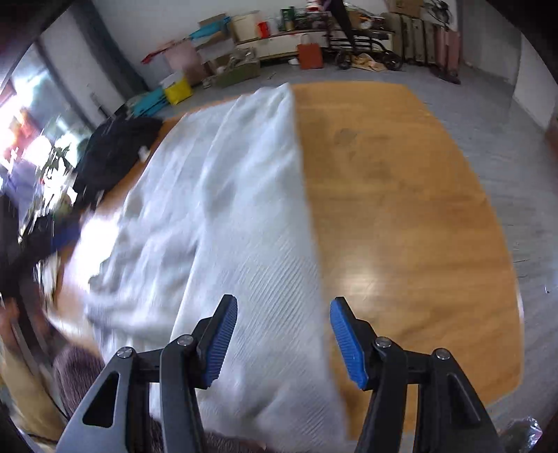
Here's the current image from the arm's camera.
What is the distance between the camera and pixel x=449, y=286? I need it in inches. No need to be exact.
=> The distance between the camera and pixel x=449, y=286 comes out to 7 inches.
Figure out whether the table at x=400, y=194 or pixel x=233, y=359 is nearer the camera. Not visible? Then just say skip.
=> For pixel x=233, y=359 versus the table at x=400, y=194, closer to the camera is pixel x=233, y=359.
